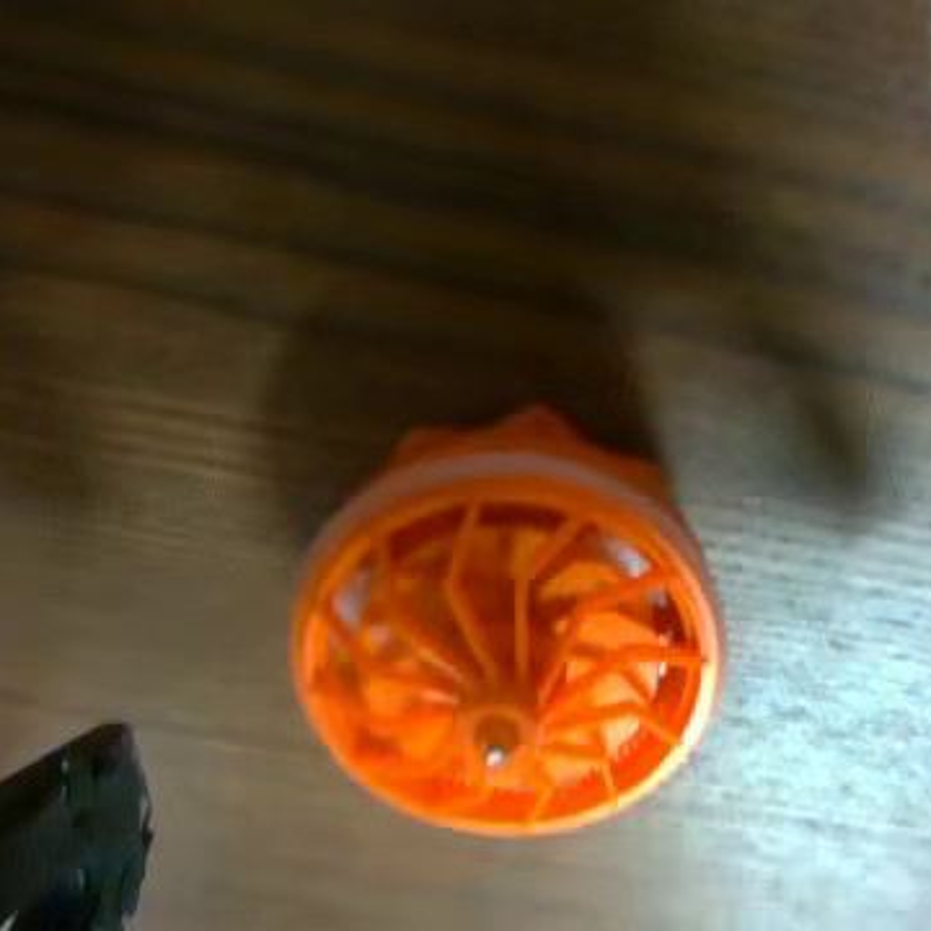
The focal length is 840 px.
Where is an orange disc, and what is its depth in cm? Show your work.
Position in the image: (510, 611)
Edges: (293, 671), (708, 588)
Size in the image = sqrt((708 - 293)^2 + (671 - 588)^2) = 423 px
Actual size ≈ 4.9 cm
Distance from the camera = focal length * actual size / size in the image = 840 * 4.9 / 423 = 9.7 cm
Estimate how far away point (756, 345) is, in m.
0.108
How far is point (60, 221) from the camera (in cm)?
10.5
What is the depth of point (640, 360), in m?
0.109
